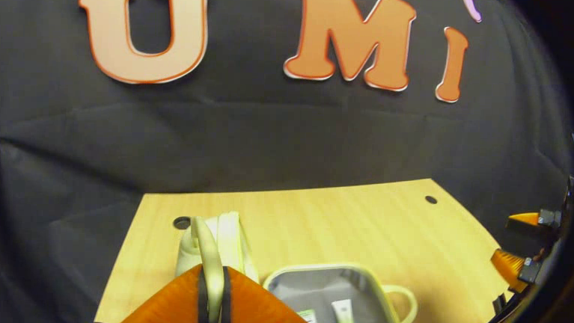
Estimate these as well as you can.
Q1. Distance, the point at 234,16 to the point at 141,250 in meters? Answer in JSON.
A1. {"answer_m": 0.664}

Q2. From where this photo was taken, how far away is the point at 141,250 in meters? Answer in JSON.
A2. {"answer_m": 0.463}

Q3. From the camera, how far is the point at 39,111 in meters? Answer in JSON.
A3. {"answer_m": 0.373}

Q4. Camera distance of the point at 320,220 in meters? Answer in JSON.
A4. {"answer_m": 0.676}

Q5. Estimate the camera's range to the point at 319,236. Answer in meters. Answer in JSON.
A5. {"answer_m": 0.618}

Q6. Depth of the point at 234,16 from the viewer in meters? Answer in JSON.
A6. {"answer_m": 0.425}

Q7. How far from the point at 320,220 is the point at 39,111 in meters? Answer in JSON.
A7. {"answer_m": 0.895}

Q8. Determine whether the point at 120,60 is positioned at a distance of less than 0.9 m from the camera. Answer in JSON.
A8. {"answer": true}

